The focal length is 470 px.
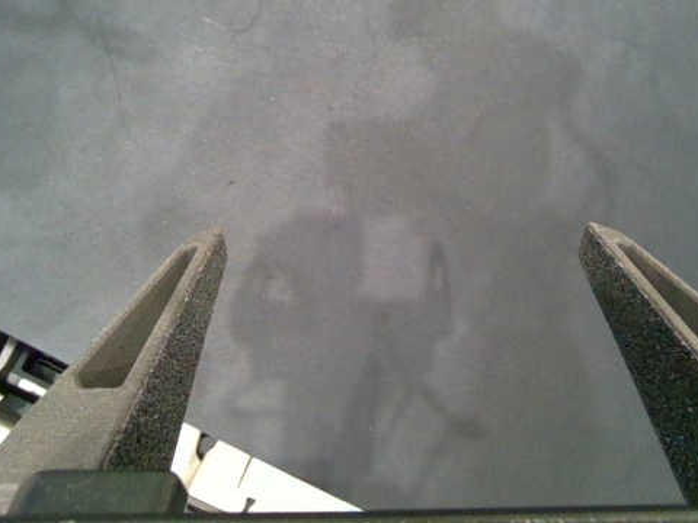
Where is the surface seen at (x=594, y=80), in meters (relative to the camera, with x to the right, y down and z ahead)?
(0.145, -0.107, 0.273)

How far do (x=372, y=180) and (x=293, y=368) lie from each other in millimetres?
121

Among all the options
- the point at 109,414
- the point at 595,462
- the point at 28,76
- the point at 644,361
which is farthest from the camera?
the point at 595,462

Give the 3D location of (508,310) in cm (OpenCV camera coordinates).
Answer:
(9.8, 3.0, 28.7)

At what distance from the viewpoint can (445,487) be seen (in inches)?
11.70

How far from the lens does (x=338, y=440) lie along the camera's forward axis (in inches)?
11.43

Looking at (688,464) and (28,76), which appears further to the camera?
(28,76)

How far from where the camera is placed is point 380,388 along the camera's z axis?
0.945ft

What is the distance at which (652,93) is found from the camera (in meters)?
0.276

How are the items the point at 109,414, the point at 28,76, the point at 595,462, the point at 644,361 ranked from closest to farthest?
the point at 109,414 → the point at 644,361 → the point at 28,76 → the point at 595,462

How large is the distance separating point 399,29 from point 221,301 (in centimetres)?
18.5

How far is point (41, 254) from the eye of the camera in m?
0.269

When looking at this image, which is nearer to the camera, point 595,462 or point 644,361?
point 644,361

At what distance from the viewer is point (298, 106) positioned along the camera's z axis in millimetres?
266

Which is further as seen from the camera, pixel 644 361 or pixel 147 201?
pixel 147 201

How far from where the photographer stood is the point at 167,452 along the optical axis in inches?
3.51

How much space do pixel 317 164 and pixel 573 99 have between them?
0.512 feet

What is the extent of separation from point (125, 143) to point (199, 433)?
17.8cm

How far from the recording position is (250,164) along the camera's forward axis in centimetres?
26.9

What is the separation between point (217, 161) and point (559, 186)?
20.1 cm

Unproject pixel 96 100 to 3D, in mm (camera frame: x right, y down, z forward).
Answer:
(-137, -88, 261)

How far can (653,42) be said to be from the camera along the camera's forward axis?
272 mm

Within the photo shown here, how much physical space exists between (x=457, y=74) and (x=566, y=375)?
19.7 centimetres
